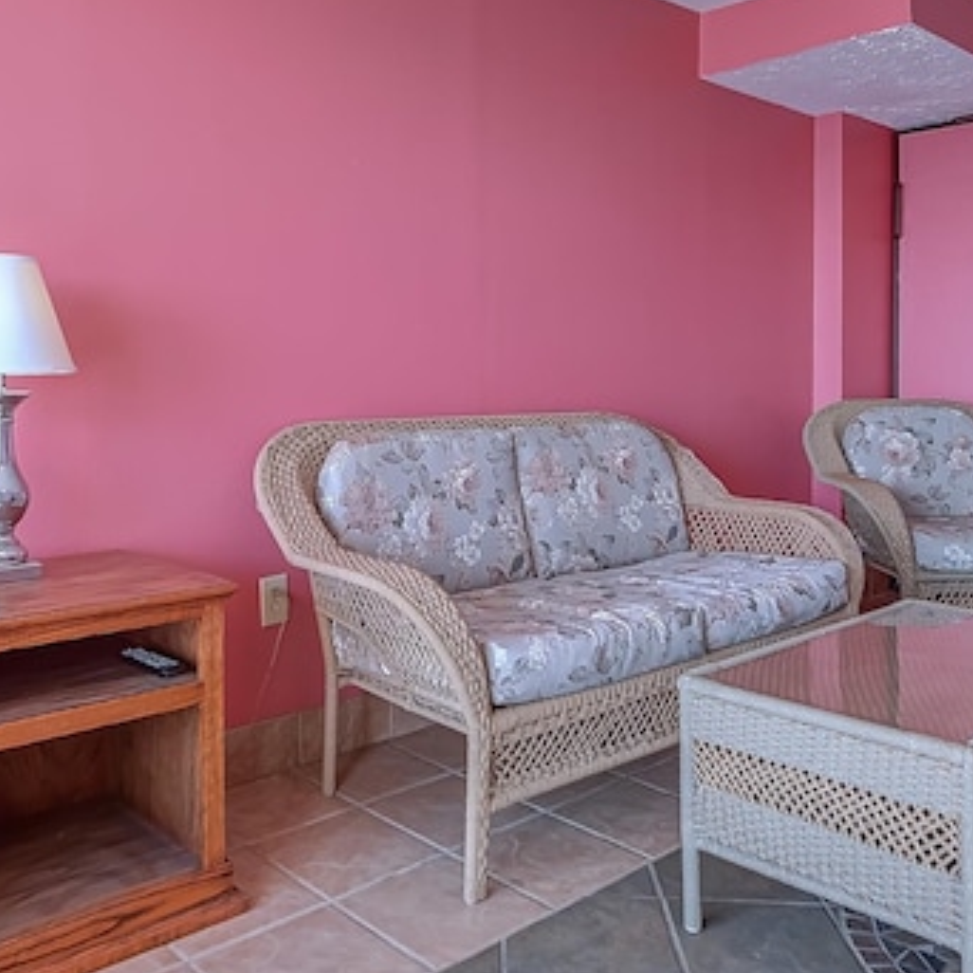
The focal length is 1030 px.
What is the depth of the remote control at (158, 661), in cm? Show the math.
Edges: (121, 649), (185, 673)
Physical size across the view ≈ 12.4 cm
Apparent size = √((185 − 121)² + (673 − 649)²) = 68 px
Distance from the camera = focal length × physical size ÷ apparent size = 1030 × 12.4 ÷ 68 = 187.8 cm
